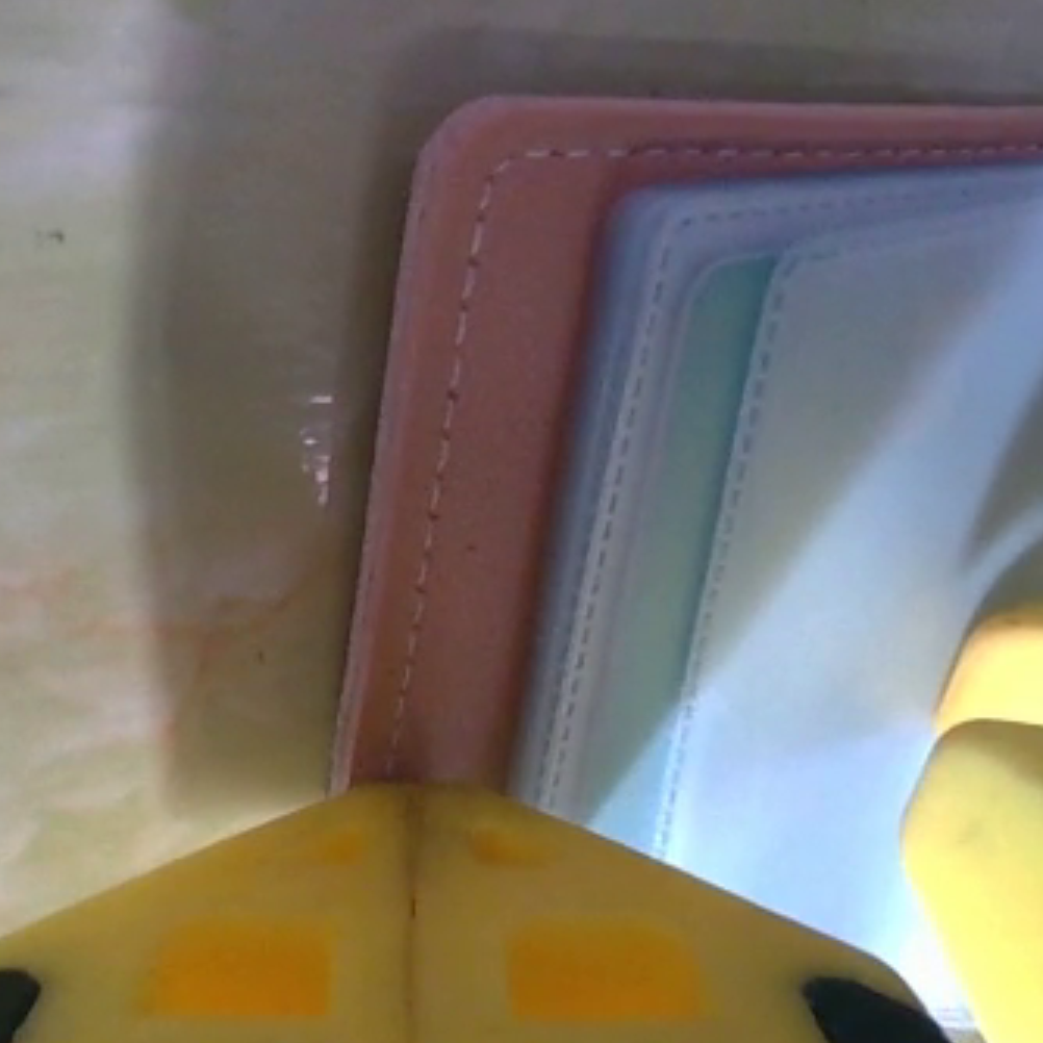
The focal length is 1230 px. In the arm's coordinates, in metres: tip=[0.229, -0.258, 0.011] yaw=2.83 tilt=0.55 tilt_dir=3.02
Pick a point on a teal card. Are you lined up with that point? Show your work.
Teal card: at (729, 345)
Where the gripper would land: (413, 772)
Offset right in the picture ≈ 0.022 m
Offset up in the picture ≈ 0.033 m
Picture right, in the arm's axes = (cos(yaw), sin(yaw)) = (cos(2.83), sin(2.83)) = (-0.952, 0.307)
Picture up, in the arm's axes = (-sin(yaw), cos(yaw)) = (-0.307, -0.952)
Move = offset right × picture right + offset up × picture up = 0.022 × (-0.952, 0.307) + 0.033 × (-0.307, -0.952) = (-0.031, -0.025) m
New position = tip + move = (0.229, -0.258) + (-0.031, -0.025) = (0.198, -0.283) m
Length of the move = √((-0.031)² + (-0.025)²) = 0.040 m
Lined up (within 0.02 m)? 0.040 ≥ 0.02, so no
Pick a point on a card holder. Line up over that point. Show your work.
Card holder: at (482, 426)
Where the gripper would land: (413, 772)
Offset right in the picture ≈ 0.003 m
Offset up in the picture ≈ 0.030 m
Picture right, in the arm's axes = (cos(yaw), sin(yaw)) = (cos(2.83), sin(2.83)) = (-0.952, 0.307)
Picture up, in the arm's axes = (-sin(yaw), cos(yaw)) = (-0.307, -0.952)
Move = offset right × picture right + offset up × picture up = 0.003 × (-0.952, 0.307) + 0.030 × (-0.307, -0.952) = (-0.012, -0.028) m
New position = tip + move = (0.229, -0.258) + (-0.012, -0.028) = (0.217, -0.286) m
Length of the move = √((-0.012)² + (-0.028)²) = 0.030 m
Lined up before the move (within 0.02 m)? 0.030 ≥ 0.02, so no
